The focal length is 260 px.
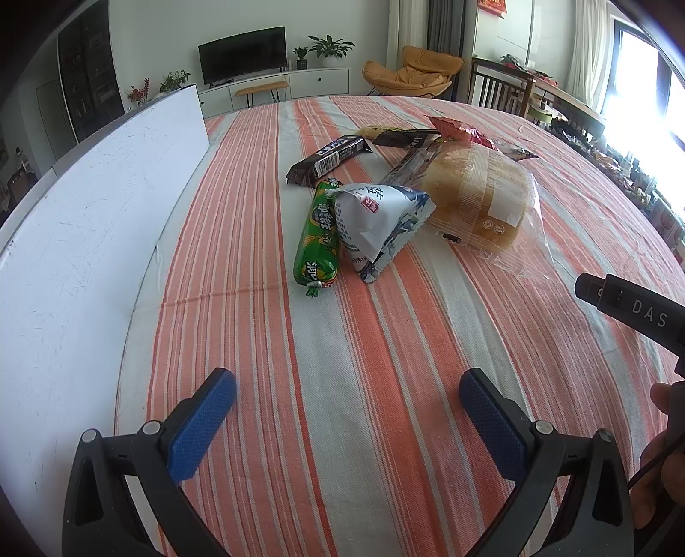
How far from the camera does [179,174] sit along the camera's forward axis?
0.211m

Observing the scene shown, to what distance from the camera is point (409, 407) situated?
107 millimetres

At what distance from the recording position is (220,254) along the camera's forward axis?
0.163m

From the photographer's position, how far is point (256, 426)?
10.1 centimetres

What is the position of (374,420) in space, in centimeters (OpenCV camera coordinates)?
(1.2, 5.4, 10.4)

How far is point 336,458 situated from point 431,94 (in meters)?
2.171

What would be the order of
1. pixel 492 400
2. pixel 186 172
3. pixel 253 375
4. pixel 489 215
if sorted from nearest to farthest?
pixel 492 400 < pixel 253 375 < pixel 489 215 < pixel 186 172

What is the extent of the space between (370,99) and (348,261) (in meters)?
0.478

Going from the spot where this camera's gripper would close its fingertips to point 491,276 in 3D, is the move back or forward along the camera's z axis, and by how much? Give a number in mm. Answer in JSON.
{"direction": "forward", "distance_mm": 21}

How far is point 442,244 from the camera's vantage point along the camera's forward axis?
0.550 feet

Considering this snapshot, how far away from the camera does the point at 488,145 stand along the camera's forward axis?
188mm

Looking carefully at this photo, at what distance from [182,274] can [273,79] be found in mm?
2757

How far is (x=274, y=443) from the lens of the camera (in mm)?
97

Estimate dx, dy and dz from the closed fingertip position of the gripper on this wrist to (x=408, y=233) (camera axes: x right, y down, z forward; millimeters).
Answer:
(35, -69, 12)

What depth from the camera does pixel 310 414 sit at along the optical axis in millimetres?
105

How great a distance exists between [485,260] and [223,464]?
0.191m

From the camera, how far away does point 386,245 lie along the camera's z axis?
0.450 feet

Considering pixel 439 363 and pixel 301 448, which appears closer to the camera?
pixel 301 448

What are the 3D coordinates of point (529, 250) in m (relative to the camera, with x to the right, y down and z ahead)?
(0.144, -0.034, 0.168)

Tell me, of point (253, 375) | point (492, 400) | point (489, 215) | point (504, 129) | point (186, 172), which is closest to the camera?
point (492, 400)

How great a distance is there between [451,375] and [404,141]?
21.2 cm

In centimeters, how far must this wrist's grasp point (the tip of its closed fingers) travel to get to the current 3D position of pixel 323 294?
3.9

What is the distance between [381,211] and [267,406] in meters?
0.102

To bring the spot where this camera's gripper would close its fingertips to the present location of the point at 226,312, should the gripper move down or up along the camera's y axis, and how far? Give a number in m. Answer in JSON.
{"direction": "up", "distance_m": 0.025}

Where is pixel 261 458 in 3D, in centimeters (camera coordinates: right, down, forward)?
(-3.6, 7.0, 9.2)

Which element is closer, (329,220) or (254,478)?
(254,478)
